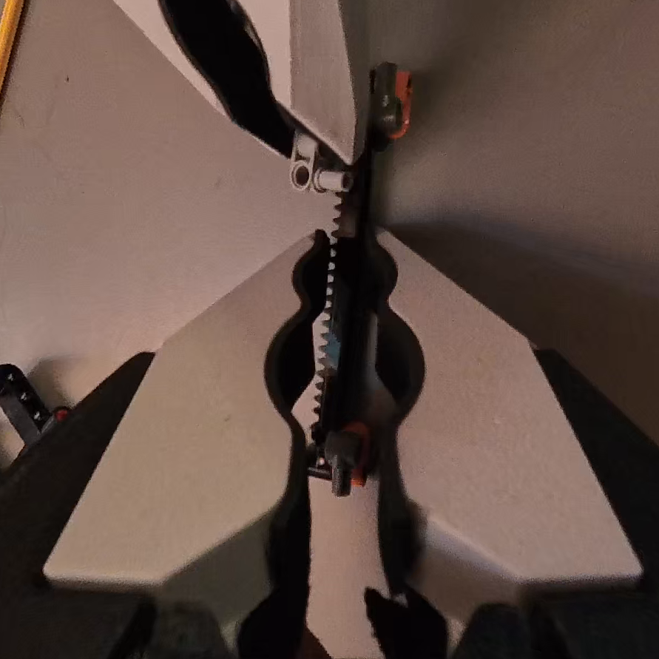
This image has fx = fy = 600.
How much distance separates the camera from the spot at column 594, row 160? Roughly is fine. 13 centimeters
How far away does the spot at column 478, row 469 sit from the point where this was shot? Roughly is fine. 8 centimeters
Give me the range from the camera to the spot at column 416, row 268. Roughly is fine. 12 centimeters
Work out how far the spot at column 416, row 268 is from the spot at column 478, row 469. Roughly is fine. 5 centimeters
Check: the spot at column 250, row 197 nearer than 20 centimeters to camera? yes
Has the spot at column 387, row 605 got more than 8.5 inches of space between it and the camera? no
